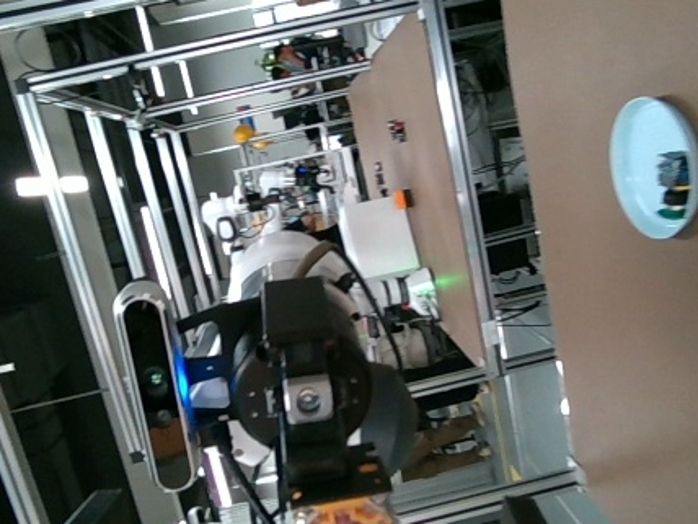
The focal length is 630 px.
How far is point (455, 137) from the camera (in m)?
1.875
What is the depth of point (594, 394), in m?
1.206
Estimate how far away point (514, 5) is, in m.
1.172
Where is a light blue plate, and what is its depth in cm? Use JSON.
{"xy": [653, 129], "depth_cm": 79.6}
